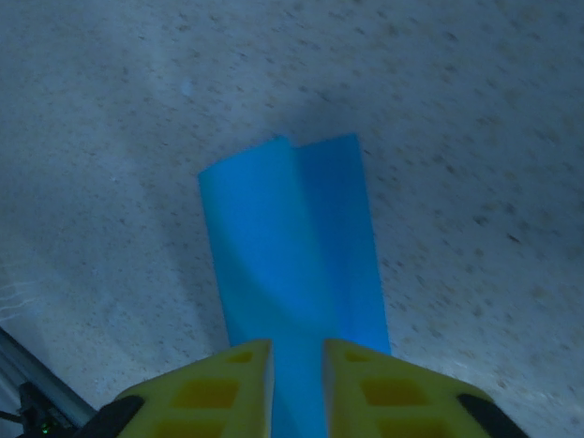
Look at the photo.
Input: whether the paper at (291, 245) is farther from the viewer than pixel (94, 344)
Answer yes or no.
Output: No.
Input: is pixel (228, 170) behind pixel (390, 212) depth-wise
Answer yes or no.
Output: Yes.
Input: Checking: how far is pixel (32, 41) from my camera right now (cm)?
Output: Looks like 31.8 cm.
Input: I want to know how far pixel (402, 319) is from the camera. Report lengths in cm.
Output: 15.2 cm.
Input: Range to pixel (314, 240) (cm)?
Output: Close to 16.9 cm.
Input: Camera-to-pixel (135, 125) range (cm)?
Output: Somewhere near 24.4 cm.
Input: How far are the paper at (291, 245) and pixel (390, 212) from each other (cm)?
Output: My estimate is 5.1 cm.
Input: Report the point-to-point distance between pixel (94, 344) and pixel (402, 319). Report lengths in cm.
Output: Roughly 29.2 cm.
